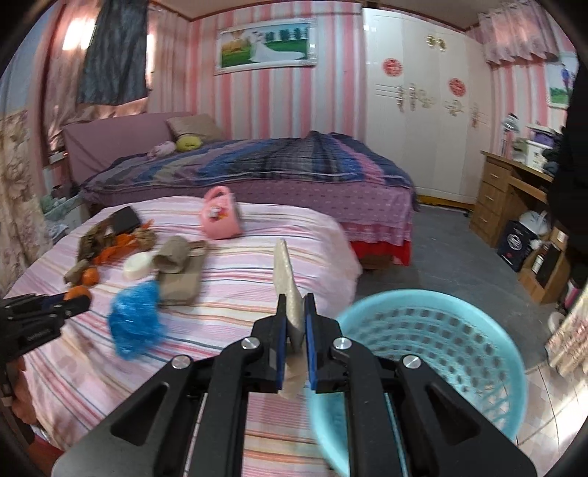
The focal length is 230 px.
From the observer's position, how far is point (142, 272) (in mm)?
290

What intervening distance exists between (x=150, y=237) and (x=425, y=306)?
1.511 ft

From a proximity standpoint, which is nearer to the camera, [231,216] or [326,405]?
[326,405]

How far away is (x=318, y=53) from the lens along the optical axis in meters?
2.046

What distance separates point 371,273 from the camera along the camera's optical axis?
1109 millimetres

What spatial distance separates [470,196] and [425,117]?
1045 mm

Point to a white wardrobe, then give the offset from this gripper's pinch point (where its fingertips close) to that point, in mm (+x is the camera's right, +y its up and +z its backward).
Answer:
[415,121], offset (1203, 1223, -1659)

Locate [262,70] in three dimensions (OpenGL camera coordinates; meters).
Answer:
(-0.402, 2.148, -2.236)

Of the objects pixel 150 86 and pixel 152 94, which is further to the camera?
pixel 152 94

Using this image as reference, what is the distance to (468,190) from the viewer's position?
195.7 centimetres

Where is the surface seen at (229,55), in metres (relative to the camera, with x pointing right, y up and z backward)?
(-0.858, 2.433, -2.133)

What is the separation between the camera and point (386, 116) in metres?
1.827

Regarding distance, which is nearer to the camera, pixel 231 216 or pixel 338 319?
pixel 338 319

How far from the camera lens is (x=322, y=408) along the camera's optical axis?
0.448 feet

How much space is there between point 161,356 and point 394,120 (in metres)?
2.370

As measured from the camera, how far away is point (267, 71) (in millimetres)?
2239

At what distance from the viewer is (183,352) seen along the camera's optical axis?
0.188 metres

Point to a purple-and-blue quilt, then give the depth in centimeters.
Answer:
[287,161], 96.6 centimeters

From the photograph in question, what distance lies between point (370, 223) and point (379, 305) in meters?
0.710
